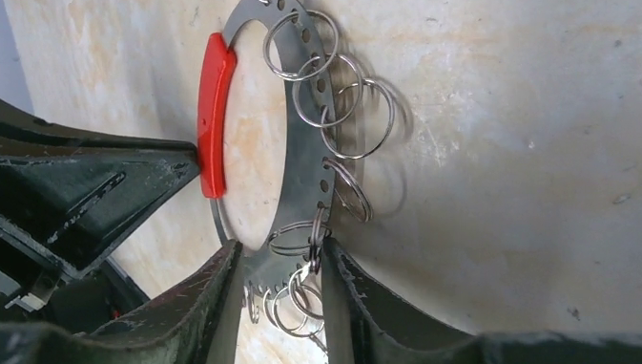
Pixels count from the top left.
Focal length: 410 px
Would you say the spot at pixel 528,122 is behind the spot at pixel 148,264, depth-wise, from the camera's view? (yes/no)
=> no
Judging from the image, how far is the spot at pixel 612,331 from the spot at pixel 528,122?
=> In the real scene, the spot at pixel 612,331 and the spot at pixel 528,122 are separated by 4.9 cm, point to point.
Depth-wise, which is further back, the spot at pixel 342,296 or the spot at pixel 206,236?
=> Comparing the spot at pixel 206,236 and the spot at pixel 342,296, the more distant object is the spot at pixel 206,236.
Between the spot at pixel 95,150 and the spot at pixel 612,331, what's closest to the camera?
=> For the spot at pixel 95,150 versus the spot at pixel 612,331, closer to the camera is the spot at pixel 612,331.
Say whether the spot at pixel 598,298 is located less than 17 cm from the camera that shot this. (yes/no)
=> yes
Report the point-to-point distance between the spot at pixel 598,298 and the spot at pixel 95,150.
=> The distance of the spot at pixel 598,298 from the spot at pixel 95,150 is about 19.3 cm.
